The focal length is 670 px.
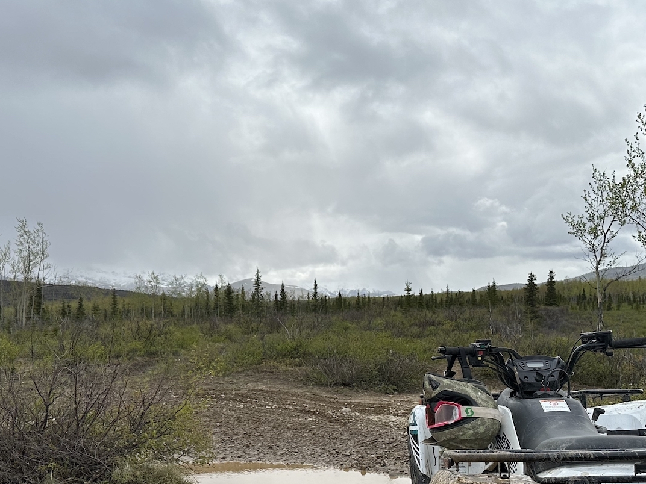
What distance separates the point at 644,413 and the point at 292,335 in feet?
67.2

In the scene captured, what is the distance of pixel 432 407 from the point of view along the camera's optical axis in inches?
128

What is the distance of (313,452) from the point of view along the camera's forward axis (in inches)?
370

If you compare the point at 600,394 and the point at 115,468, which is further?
the point at 115,468

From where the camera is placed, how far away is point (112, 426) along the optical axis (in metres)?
6.35

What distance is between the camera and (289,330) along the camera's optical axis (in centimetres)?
2463

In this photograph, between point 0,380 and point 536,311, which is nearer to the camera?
point 0,380

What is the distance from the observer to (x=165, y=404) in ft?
23.5

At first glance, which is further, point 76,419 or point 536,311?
point 536,311

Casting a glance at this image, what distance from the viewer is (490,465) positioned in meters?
3.08

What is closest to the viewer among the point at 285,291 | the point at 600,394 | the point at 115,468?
the point at 600,394

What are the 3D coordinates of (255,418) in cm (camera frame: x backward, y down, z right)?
(-1184, 320, -123)

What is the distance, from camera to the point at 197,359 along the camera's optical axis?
47.0 feet

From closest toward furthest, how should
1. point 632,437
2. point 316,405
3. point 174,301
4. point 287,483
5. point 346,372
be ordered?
point 632,437 < point 287,483 < point 316,405 < point 346,372 < point 174,301

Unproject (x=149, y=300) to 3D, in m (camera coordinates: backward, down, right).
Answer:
(-69.25, 6.28, -18.11)

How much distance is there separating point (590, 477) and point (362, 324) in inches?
1096

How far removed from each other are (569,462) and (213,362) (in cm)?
1314

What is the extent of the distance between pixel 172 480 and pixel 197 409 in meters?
1.50

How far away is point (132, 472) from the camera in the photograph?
20.3 ft

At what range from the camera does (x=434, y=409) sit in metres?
3.24

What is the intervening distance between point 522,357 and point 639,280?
259ft

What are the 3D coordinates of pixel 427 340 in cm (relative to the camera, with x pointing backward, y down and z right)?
(-2566, 383, 396)

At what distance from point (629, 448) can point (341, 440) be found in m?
7.94
